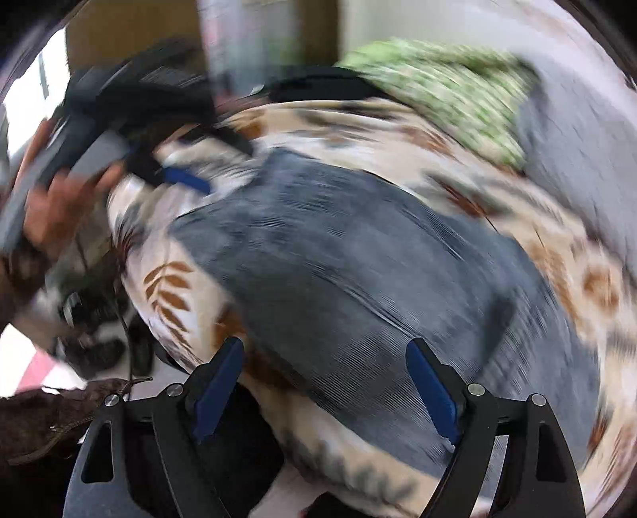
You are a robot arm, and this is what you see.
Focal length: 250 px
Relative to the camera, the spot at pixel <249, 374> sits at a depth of 171 mm.
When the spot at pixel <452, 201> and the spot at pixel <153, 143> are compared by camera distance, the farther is the spot at pixel <452, 201>.
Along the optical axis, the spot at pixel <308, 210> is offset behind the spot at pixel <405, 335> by 55 mm.
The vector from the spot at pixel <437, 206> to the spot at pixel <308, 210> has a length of 171 mm.
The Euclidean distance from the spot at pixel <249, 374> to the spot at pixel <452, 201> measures 311 mm.
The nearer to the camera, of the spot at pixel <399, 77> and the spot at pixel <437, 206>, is the spot at pixel <437, 206>.
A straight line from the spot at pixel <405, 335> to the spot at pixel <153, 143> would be 259 mm long.
